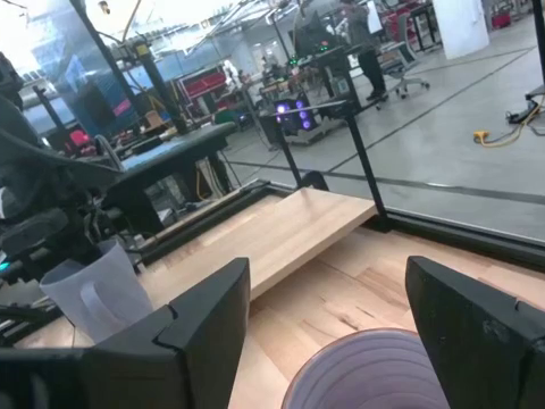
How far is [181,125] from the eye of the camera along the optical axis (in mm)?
1610

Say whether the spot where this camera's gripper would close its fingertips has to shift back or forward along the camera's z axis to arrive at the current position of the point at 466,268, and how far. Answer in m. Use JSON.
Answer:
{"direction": "forward", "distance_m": 0.245}

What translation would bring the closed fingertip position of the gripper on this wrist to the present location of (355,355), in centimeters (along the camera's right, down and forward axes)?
(2.9, 6.3, 8.8)

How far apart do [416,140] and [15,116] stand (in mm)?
3344

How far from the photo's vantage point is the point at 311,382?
191mm

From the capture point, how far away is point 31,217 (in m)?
0.36

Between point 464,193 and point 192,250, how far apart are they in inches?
76.79

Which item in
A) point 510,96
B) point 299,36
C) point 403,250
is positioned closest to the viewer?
point 403,250

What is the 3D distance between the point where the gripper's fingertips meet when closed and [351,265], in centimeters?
34.8

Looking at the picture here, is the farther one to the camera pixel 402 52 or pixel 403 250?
pixel 402 52

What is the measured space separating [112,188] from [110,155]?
2.189 ft

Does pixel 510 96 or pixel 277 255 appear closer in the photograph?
pixel 277 255

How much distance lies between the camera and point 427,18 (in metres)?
5.02

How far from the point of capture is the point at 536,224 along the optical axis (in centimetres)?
164.0

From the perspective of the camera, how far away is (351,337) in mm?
198

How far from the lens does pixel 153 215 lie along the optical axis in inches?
43.00

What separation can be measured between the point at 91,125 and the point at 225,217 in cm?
67.2

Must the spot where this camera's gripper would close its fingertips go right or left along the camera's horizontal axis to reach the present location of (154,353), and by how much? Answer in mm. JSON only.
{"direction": "left", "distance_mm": 34}

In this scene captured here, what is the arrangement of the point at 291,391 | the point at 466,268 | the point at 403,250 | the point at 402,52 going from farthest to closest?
1. the point at 402,52
2. the point at 403,250
3. the point at 466,268
4. the point at 291,391

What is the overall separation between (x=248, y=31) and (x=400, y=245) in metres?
4.66

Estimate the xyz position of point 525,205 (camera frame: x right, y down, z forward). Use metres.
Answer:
(1.294, 0.003, 1.803)

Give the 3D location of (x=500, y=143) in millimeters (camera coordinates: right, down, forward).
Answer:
(1616, -432, 2512)

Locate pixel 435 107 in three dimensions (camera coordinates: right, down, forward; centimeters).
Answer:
(175.4, -104.5, 385.9)

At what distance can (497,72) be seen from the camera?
13.116 feet

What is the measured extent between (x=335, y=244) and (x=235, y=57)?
4.54m

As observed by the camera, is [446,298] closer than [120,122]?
Yes

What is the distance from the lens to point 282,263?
43.0cm
